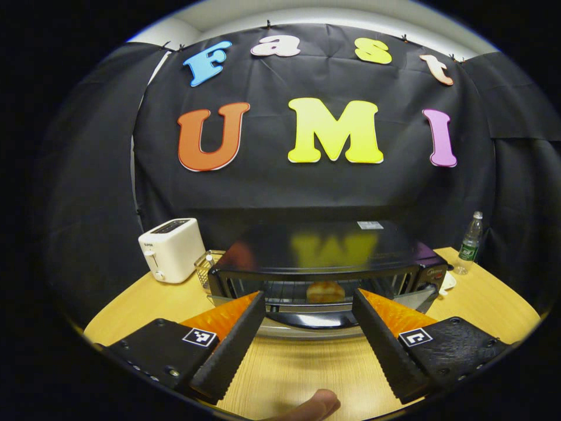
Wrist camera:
Operator: Is the black electric oven located at (320, 245) further back in the scene than the white toaster located at (171, 248)? Format: JSON
Robot: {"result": false}
Operator: How far back from the lens is pixel (238, 149)? (Unit: cm) Format: JSON
Robot: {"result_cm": 59.6}
Operator: Estimate the camera's range to pixel (189, 266). (Unit: cm) Format: JSON
Robot: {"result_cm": 46.8}
Operator: Need the closer of pixel (406, 276) and pixel (364, 111) to the camera. Format: JSON
Robot: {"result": "pixel (406, 276)"}
